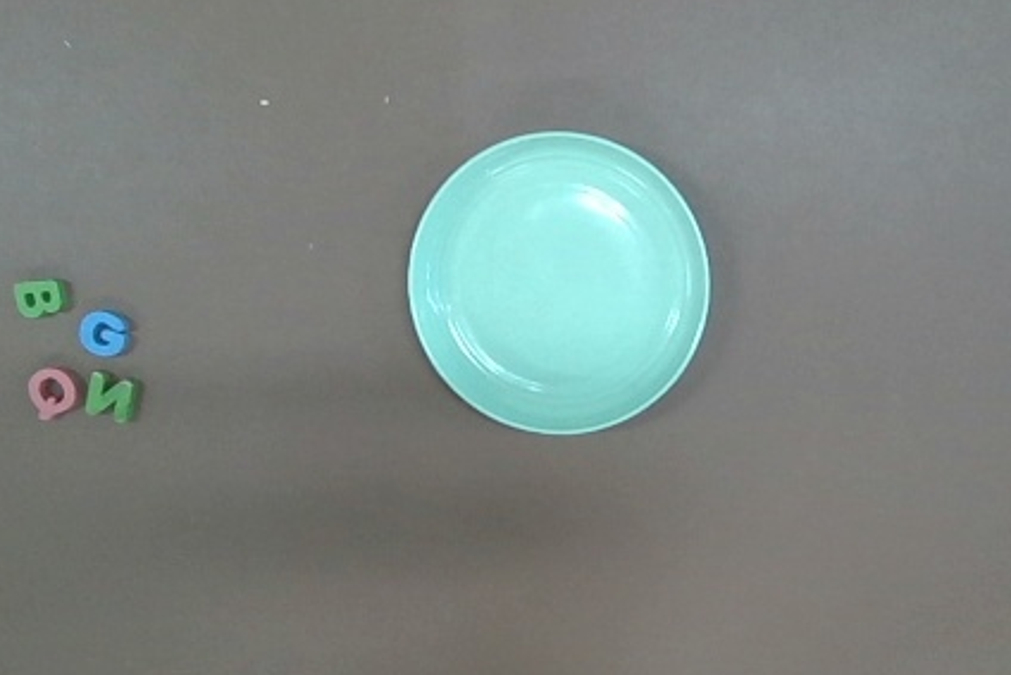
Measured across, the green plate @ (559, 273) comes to 20 cm.
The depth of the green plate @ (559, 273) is 62 cm.
